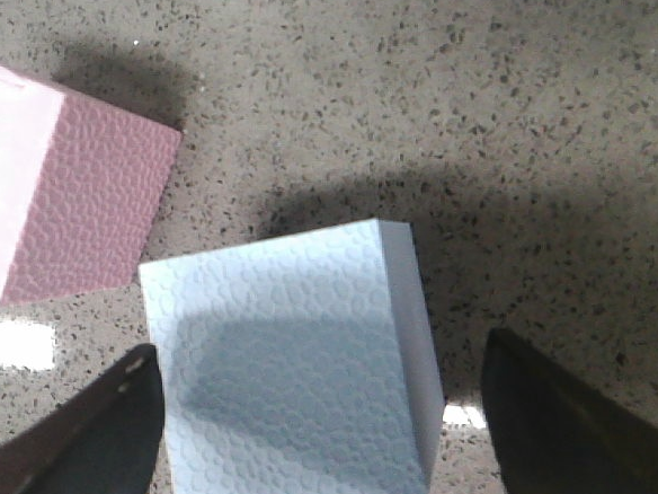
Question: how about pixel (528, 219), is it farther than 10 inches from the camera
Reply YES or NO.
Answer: NO

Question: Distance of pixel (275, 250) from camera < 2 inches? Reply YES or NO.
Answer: NO

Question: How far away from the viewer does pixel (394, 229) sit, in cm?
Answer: 14.4 centimeters

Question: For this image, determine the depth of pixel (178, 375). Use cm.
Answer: 13.1 centimeters

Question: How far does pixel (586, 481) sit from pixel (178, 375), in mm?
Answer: 89 millimeters

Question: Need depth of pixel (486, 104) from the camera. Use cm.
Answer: 17.2 centimeters

